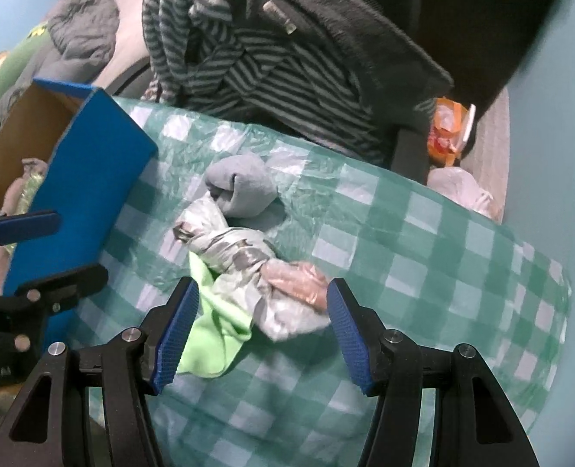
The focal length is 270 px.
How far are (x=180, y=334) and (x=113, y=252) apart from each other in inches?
8.46

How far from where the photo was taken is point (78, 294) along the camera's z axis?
0.330 ft

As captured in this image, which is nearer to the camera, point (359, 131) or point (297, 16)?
point (297, 16)

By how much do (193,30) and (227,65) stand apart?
9.5cm

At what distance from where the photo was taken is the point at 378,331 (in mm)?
84

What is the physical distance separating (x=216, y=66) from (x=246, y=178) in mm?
341

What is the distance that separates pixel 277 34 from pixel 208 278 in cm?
36.0

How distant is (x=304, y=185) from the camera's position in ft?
0.796

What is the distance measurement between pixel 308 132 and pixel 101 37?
3.115ft

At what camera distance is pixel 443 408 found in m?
0.060

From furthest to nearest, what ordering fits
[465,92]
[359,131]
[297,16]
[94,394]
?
[465,92], [359,131], [297,16], [94,394]

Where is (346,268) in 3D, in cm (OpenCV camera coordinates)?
(5.1, 3.0, 22.5)

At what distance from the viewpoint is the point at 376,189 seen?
0.237m

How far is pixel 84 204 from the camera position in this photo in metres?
0.200

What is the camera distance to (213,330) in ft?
0.660

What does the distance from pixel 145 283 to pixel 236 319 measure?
12.5 centimetres

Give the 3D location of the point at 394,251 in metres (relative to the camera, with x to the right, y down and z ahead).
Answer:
(0.095, 0.016, 0.224)

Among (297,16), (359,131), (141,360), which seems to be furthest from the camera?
(359,131)

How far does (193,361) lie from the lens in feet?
0.677

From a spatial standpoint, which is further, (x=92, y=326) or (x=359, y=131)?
(x=359, y=131)

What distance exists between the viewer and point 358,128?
42.2 cm

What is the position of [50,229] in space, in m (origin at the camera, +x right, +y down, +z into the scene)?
(-0.162, 0.001, 0.131)

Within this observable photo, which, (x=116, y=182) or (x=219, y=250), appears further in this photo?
(x=116, y=182)
